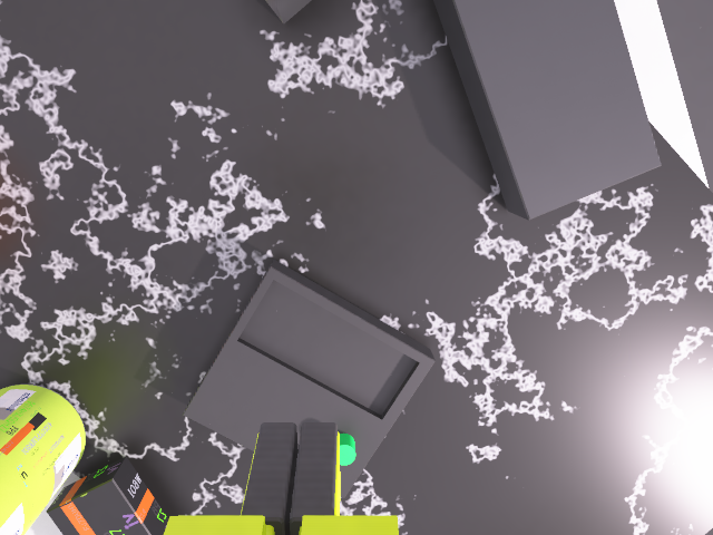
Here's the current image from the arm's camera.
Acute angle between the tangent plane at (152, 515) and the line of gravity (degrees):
0
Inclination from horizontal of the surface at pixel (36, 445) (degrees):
90
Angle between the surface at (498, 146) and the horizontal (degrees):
89
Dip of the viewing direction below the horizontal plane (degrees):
77
